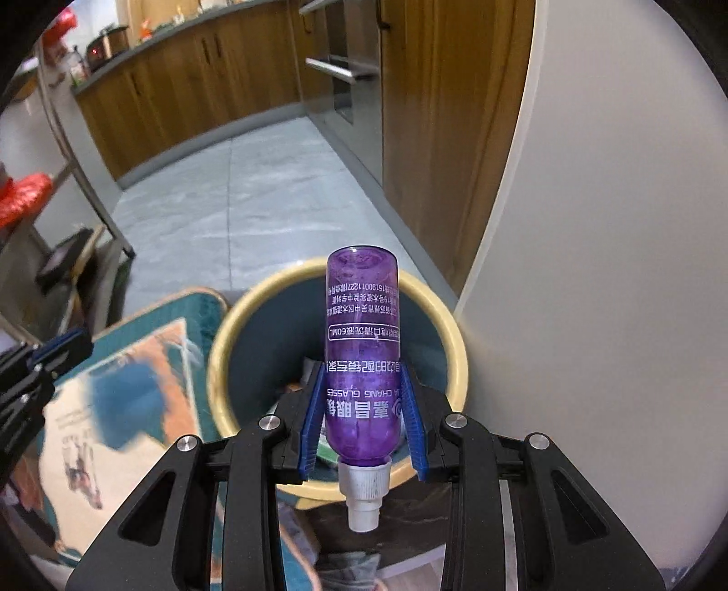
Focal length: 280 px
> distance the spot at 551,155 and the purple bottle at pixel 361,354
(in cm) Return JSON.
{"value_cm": 13.1}
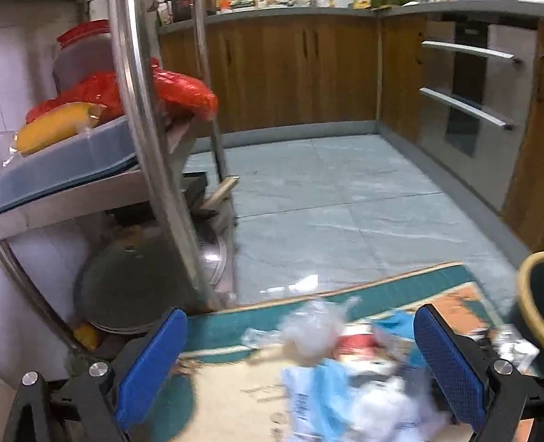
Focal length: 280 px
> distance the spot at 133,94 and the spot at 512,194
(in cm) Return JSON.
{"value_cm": 93.3}
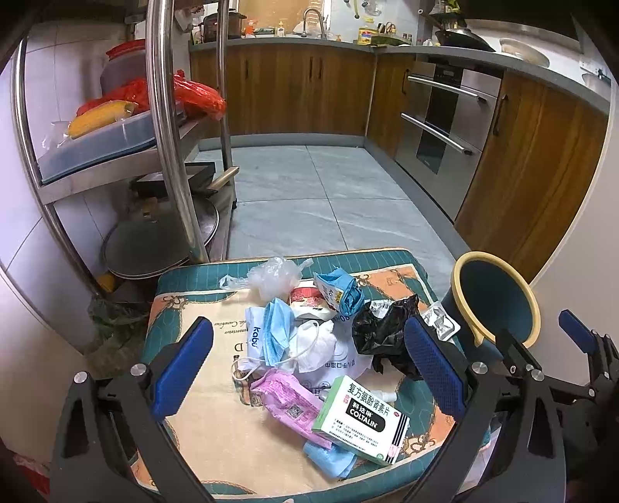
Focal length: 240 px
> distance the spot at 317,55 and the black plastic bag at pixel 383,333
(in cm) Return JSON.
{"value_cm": 158.8}
